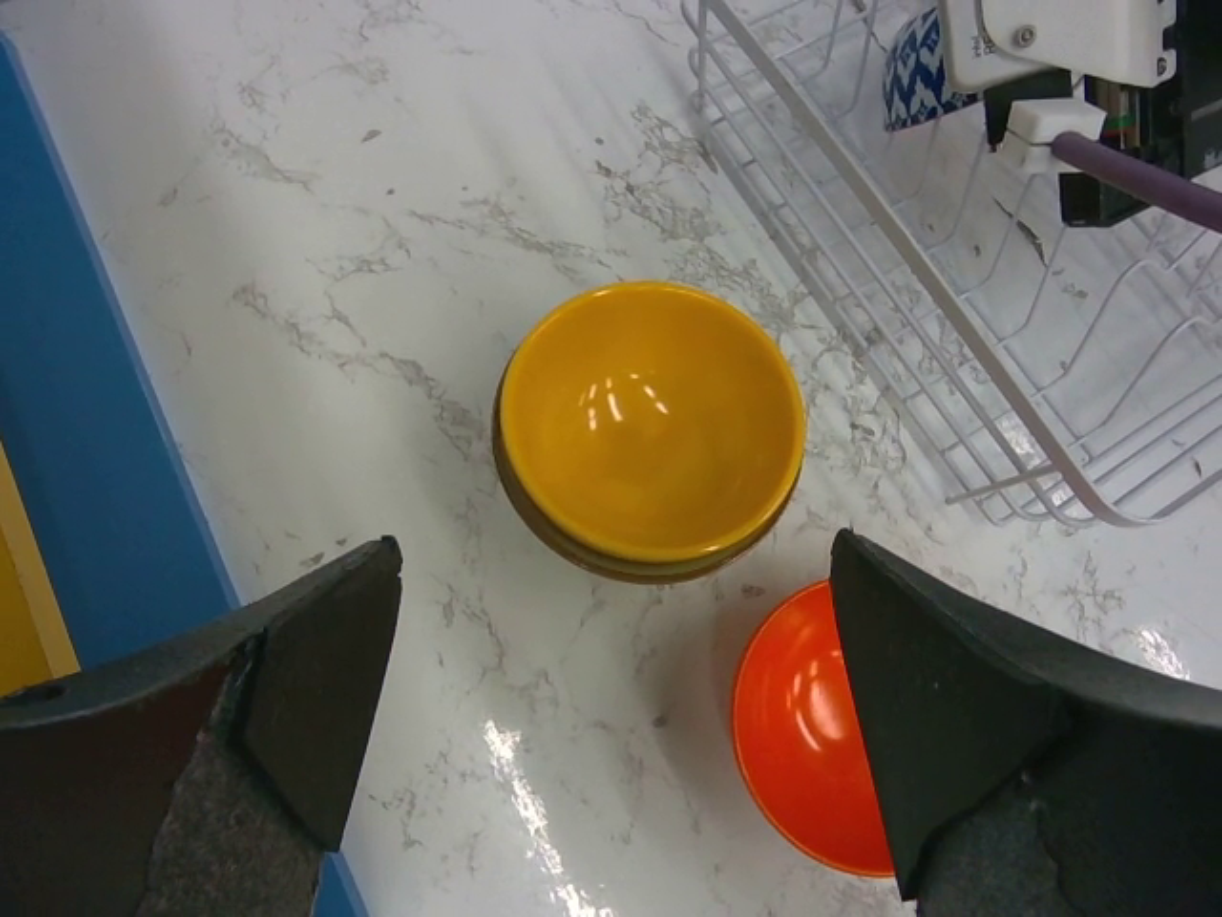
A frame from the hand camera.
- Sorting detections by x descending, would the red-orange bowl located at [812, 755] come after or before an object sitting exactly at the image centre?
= before
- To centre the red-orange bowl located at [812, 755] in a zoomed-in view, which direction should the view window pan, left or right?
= right
